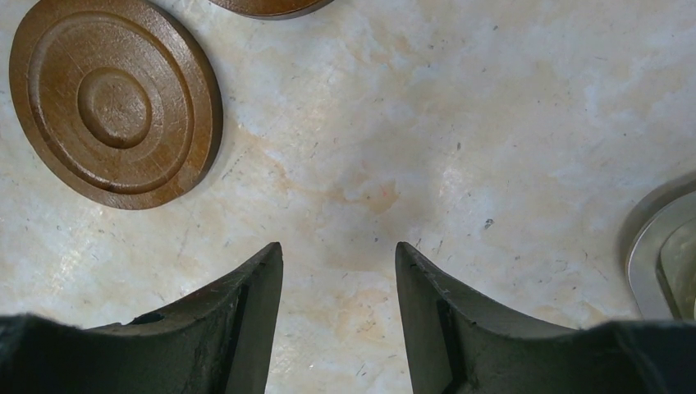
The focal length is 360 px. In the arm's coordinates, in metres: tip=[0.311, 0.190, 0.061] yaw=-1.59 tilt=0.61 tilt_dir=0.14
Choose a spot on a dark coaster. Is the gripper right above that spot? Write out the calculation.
Dark coaster: at (115, 103)
Where the gripper would land: (349, 215)
Offset right in the image ≈ -0.122 m
Offset up in the image ≈ 0.058 m
Image right, in the arm's axes = (cos(yaw), sin(yaw)) = (cos(-1.59), sin(-1.59)) = (-0.019, -1.000)
Image up, in the arm's axes = (-sin(yaw), cos(yaw)) = (1.000, -0.019)
Move = offset right · image right + offset up · image up = -0.122 · (-0.019, -1.000) + 0.058 · (1.000, -0.019) = (0.060, 0.121) m
Goal = tip + move = (0.311, 0.190) + (0.060, 0.121) = (0.371, 0.311) m
Distance to move = √(0.060² + 0.121²) = 0.135 m
Lined up (within 0.02 m)? 0.135 ≥ 0.02, so no
